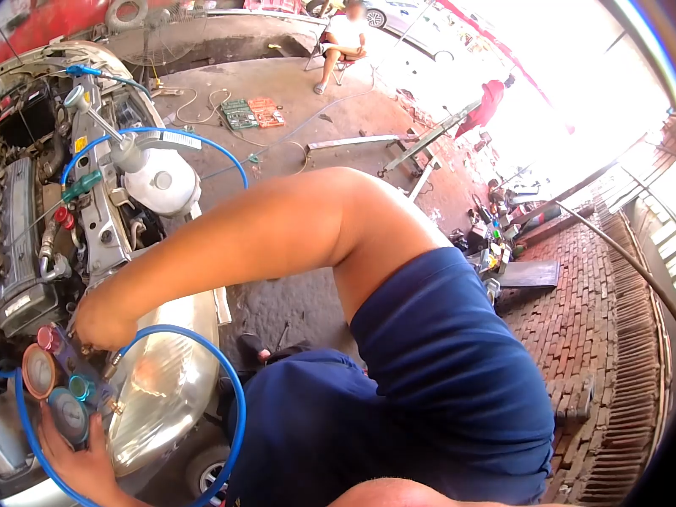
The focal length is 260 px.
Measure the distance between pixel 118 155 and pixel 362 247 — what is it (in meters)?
0.484

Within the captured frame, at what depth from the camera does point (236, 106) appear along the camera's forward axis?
1.964 m

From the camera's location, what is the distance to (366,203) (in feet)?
0.650

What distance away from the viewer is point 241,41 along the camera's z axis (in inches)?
103.96

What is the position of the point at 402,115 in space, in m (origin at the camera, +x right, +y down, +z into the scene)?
(0.901, -1.835, 3.062)

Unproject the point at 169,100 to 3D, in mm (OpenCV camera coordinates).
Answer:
(-1543, -1459, 1740)

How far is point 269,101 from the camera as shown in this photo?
217.6 centimetres

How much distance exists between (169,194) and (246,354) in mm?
1105

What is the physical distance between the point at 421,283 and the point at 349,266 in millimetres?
61

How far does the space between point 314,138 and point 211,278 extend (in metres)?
2.229

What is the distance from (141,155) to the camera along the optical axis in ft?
1.231

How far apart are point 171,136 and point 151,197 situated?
0.159 m

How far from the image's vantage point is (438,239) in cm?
20.8

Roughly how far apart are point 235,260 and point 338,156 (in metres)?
2.232

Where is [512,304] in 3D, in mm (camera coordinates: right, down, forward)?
(2048, 580, 2472)

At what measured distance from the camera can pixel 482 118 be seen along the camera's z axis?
1919mm

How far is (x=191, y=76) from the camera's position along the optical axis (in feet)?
6.052

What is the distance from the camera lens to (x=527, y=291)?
2405 mm
